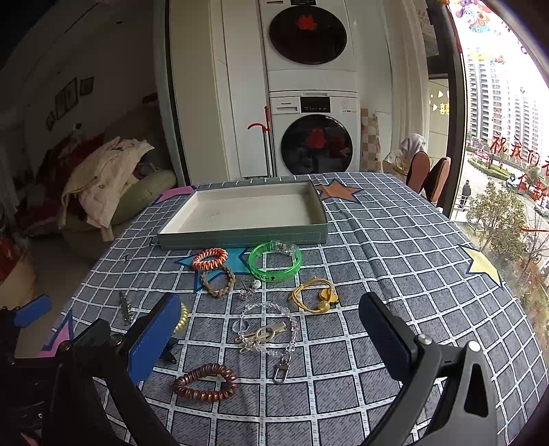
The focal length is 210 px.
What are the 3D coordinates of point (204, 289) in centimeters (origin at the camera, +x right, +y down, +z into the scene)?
(-8.6, 7.4, 26.7)

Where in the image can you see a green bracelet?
(275, 261)

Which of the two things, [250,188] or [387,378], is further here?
[250,188]

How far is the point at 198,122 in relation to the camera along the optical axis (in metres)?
1.02

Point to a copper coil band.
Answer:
(205, 382)

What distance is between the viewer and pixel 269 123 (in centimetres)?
115.7

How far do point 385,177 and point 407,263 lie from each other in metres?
0.41

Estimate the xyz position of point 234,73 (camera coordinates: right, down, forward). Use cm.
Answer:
(-22.6, -107.2, 109.6)

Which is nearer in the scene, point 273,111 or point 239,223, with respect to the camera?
point 239,223

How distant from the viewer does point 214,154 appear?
1.13 metres

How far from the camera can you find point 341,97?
110.0cm

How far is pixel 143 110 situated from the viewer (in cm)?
127.3

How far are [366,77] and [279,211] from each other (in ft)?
4.78

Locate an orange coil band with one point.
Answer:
(209, 257)

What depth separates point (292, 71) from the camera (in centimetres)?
104.3

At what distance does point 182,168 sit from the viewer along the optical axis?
1.20m

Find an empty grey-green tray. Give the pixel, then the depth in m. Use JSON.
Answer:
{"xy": [240, 237], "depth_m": 0.326}

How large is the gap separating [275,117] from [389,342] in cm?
140.9

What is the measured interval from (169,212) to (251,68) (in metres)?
1.19

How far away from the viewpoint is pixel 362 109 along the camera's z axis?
3.839ft

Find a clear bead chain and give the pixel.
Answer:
(264, 331)

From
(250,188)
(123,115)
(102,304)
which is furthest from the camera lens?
(123,115)
